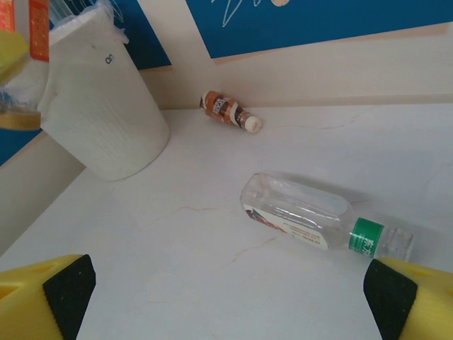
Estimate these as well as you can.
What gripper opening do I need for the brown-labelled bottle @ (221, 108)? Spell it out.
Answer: Five centimetres.
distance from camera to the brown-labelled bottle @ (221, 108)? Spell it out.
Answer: Sixty centimetres.
